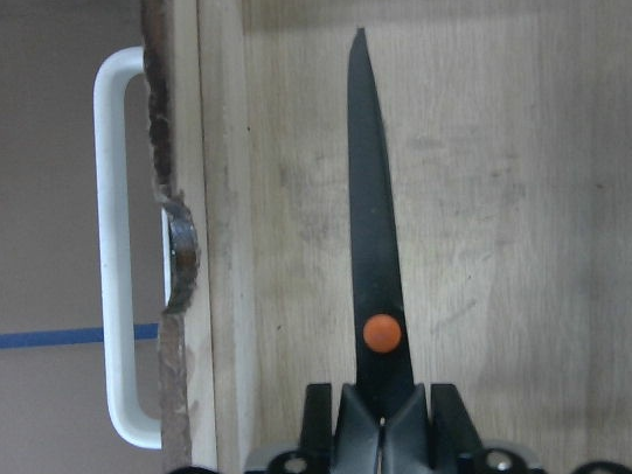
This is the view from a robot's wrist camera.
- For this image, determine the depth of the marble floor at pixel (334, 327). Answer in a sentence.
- I can't see the marble floor here.
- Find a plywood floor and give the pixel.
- (546, 235)
